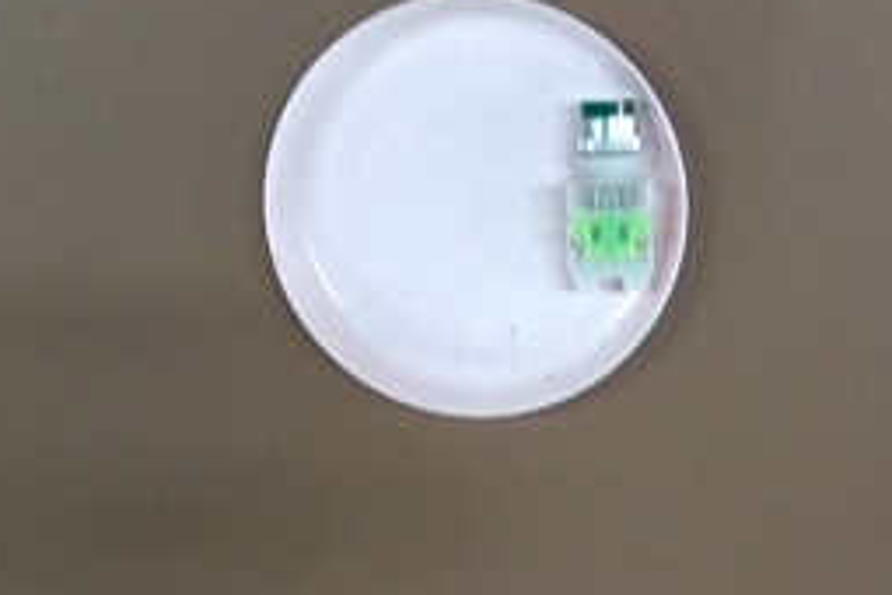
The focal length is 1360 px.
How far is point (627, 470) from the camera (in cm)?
62.9
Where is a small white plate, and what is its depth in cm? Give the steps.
Position in the image: (425, 141)
Opposite edges: (324, 53), (626, 355)
Size in pixels = √((626 - 324)² + (355 - 53)²) = 427 px
Real size ≈ 18.6 cm
Distance = focal length · real size / size in pixels = 1360 · 18.6 / 427 = 59.2 cm
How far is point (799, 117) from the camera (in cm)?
59.9
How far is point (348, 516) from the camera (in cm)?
63.2
